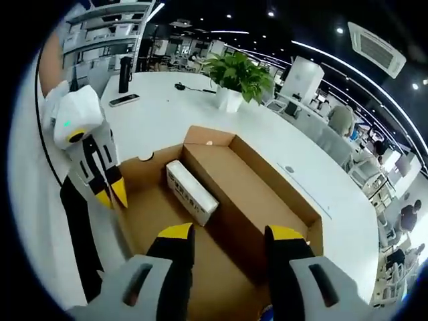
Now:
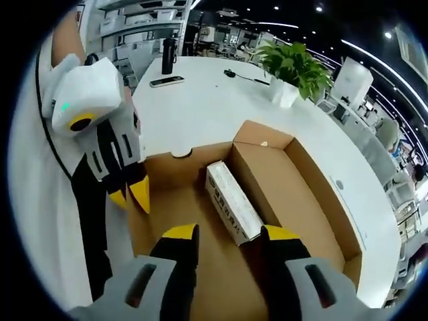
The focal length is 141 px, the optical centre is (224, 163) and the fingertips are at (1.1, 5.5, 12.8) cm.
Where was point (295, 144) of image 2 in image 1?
[238, 141]
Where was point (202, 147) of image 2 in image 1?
[161, 150]
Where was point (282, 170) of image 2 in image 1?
[227, 161]
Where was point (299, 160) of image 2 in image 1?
[243, 153]
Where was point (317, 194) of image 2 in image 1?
[266, 179]
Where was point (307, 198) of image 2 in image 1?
[257, 183]
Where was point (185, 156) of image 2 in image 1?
[149, 159]
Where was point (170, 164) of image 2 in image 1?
[138, 167]
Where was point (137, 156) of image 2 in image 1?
[115, 161]
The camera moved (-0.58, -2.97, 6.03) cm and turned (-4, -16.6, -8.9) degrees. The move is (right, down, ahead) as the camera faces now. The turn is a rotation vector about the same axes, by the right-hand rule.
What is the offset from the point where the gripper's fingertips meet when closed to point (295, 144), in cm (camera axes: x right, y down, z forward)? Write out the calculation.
Same point in image 1: (238, 141)
Lens distortion: too large to triangulate
Depth by eye: about 27.4 cm
Right of the camera: about 15.4 cm
Down from the camera: about -4.1 cm
From the fingertips = (right, down, depth) - fingertips = (15.4, -4.1, 27.4) - (1.1, 5.5, 12.8) = (14.3, -9.6, 14.6) cm
Between the fingers? no
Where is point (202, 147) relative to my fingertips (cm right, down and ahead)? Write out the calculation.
Same point in image 1: (161, 150)
Lens distortion: too large to triangulate
Depth by eye: about 18.9 cm
Right of the camera = (x - centre x) * depth / focal length = (202 - 224) * 18.9 / 141 = -2.9 cm
Down from the camera = (y - centre y) * depth / focal length = (147 - 163) * 18.9 / 141 = -2.1 cm
From the fingertips = (right, down, depth) - fingertips = (-2.9, -2.1, 18.9) - (1.1, 5.5, 12.8) = (-4.0, -7.6, 6.1) cm
Between the fingers? no
